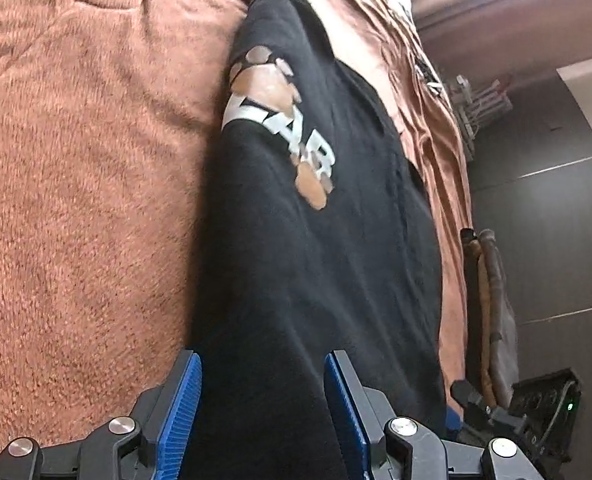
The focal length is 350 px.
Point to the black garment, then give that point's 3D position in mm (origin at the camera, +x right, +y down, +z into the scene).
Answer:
(314, 271), at (9, 16, 173)

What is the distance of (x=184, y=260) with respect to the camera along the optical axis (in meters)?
0.14

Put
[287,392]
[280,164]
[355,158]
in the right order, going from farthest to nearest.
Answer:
[355,158], [280,164], [287,392]

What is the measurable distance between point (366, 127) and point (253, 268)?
0.693ft

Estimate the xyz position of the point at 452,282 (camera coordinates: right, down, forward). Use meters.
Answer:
(0.234, 0.059, 0.485)

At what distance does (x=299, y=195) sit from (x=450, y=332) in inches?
14.07

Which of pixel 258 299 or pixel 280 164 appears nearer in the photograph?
pixel 258 299

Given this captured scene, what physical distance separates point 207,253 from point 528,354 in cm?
156.8

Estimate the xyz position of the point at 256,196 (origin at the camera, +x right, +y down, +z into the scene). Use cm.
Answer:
(-1.8, -2.0, 15.6)

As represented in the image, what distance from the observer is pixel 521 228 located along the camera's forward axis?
1.43 meters

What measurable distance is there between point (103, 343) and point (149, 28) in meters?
0.17

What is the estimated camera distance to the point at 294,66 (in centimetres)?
20.9

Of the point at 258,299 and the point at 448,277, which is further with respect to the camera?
the point at 448,277

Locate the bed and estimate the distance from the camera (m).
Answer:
(0, 186), 0.085 m

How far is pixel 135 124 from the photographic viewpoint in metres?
0.14

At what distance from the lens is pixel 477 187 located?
1.65 meters

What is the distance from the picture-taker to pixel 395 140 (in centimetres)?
33.9

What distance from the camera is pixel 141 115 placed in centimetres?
14.3

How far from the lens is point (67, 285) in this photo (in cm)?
9.8
